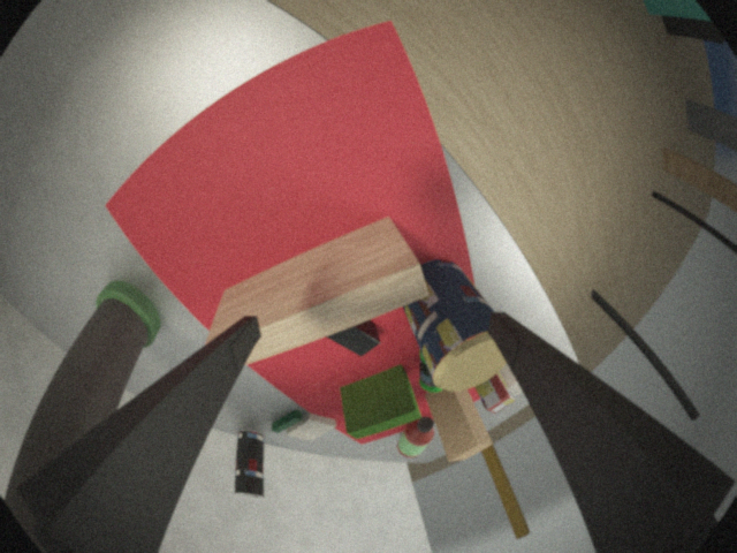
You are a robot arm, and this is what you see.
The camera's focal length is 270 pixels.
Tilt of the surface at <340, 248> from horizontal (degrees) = 90°
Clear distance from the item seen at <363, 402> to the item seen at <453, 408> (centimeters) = 8 cm
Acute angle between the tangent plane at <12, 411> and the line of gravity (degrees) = 0°
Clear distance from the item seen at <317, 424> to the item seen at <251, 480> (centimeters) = 6 cm
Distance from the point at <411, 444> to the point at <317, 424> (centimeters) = 19 cm
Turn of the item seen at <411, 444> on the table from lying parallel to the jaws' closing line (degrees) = 81°
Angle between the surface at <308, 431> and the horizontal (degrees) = 0°
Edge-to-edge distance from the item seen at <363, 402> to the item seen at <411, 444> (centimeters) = 14 cm
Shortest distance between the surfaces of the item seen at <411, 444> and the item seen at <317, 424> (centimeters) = 14 cm
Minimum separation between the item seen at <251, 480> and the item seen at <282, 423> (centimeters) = 5 cm
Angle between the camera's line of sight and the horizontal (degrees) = 54°
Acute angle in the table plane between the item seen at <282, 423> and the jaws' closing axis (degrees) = 41°
